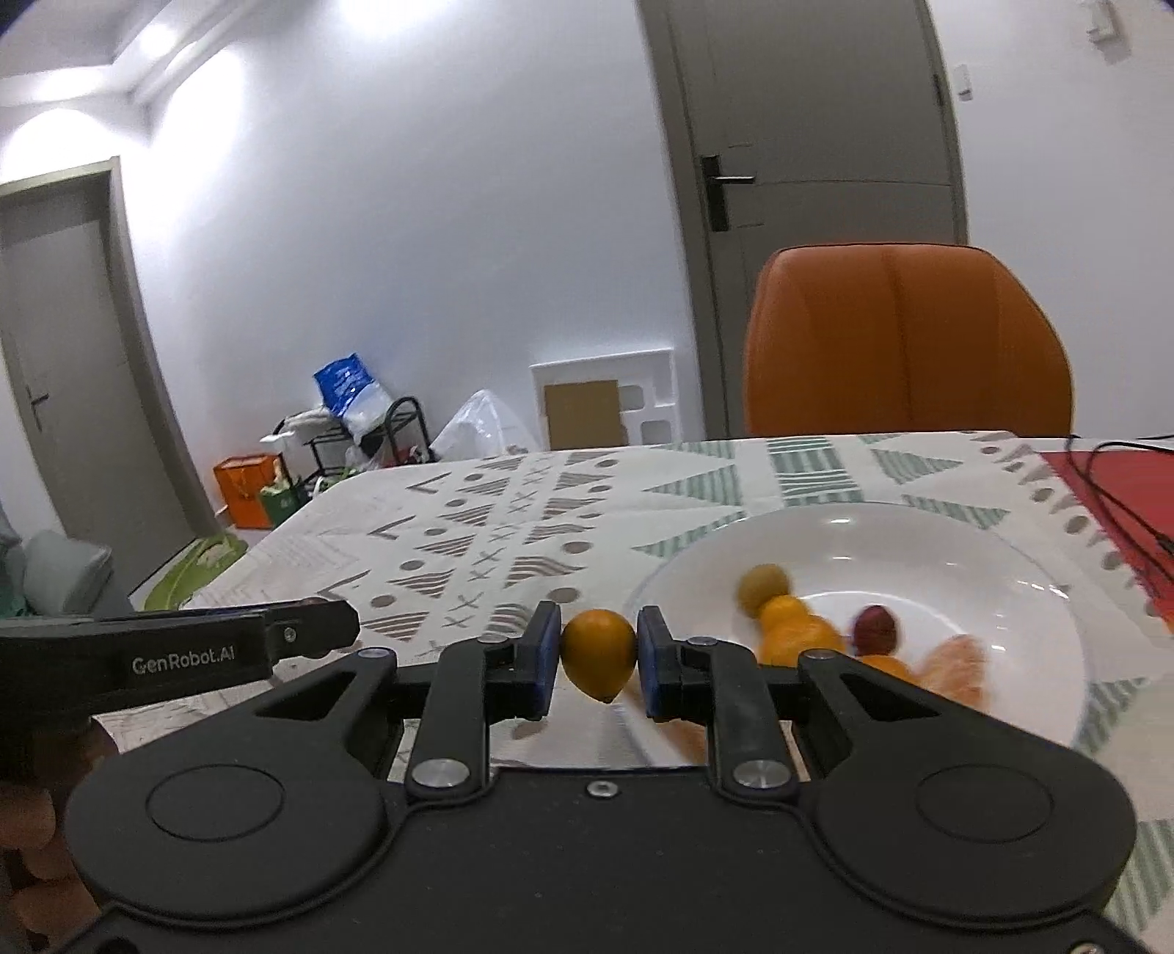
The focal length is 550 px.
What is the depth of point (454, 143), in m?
1.474
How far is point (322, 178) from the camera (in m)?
1.594
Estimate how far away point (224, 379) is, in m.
2.084
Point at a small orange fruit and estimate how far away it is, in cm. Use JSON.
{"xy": [776, 610], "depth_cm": 23.7}
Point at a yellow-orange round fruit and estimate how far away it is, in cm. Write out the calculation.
Location: (596, 647)
Opposite edges: (579, 688), (616, 613)
Apparent size = sqrt((616 - 579)**2 + (688 - 613)**2) = 84 px
True size ~ 2.0 cm
Distance = focal length * true size / apparent size = 550 * 2.0 / 84 = 13.1 cm
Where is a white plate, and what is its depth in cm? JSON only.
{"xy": [947, 577], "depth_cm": 23.5}
